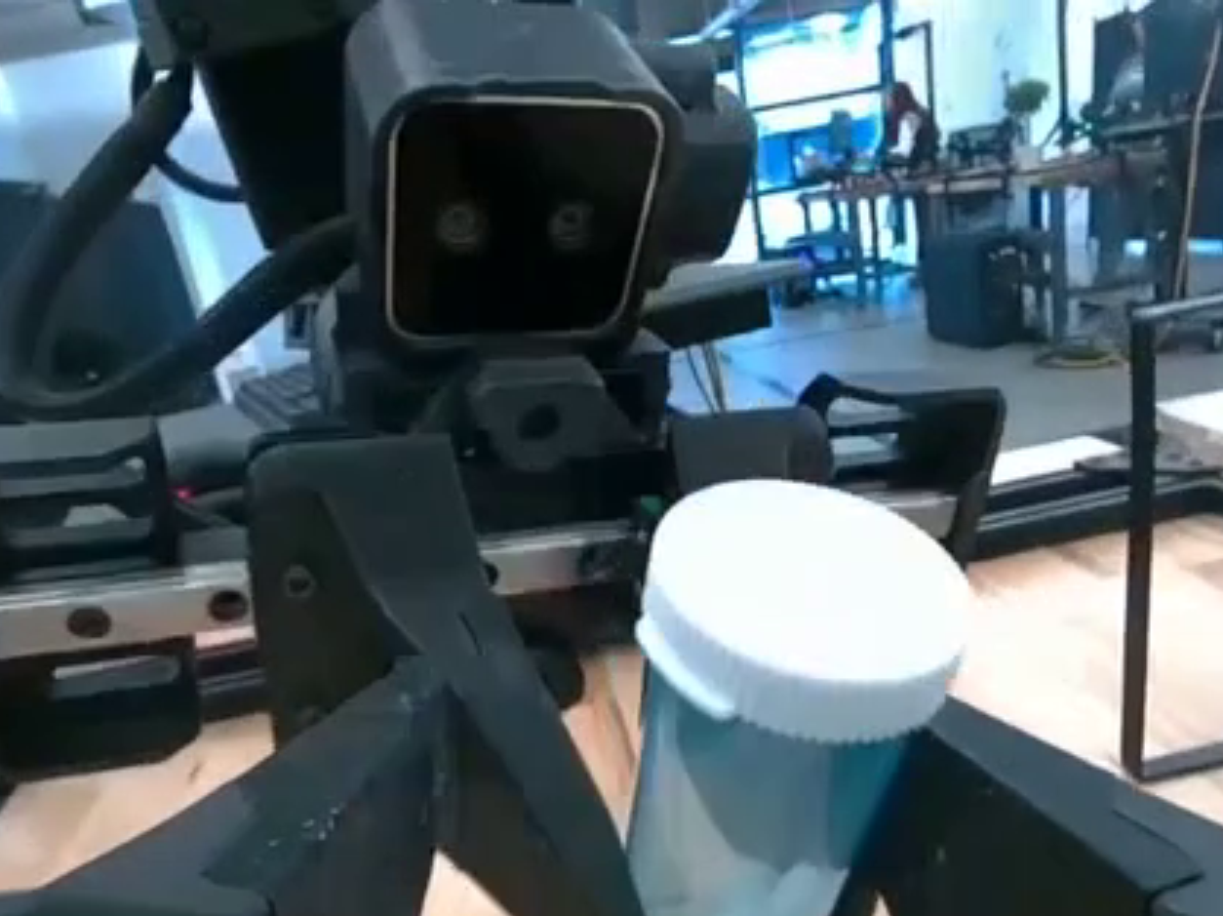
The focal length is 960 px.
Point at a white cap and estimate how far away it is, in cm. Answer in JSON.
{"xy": [800, 627], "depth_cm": 7.4}
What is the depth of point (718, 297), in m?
1.006
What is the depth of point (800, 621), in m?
0.075
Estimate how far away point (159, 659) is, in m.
0.168
